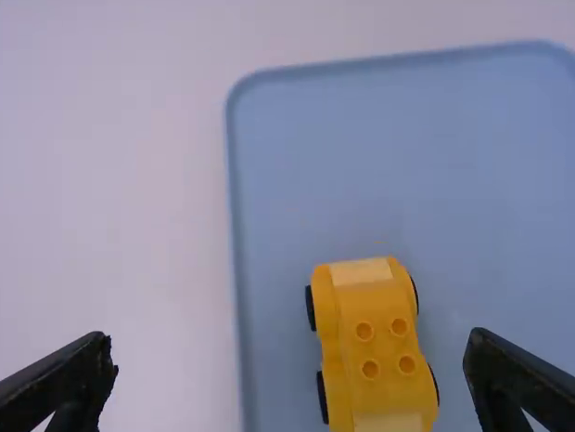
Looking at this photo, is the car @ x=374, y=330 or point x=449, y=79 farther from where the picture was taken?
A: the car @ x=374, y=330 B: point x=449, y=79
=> B
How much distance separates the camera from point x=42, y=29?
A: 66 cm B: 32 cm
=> B
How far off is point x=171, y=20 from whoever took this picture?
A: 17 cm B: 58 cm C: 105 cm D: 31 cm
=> D
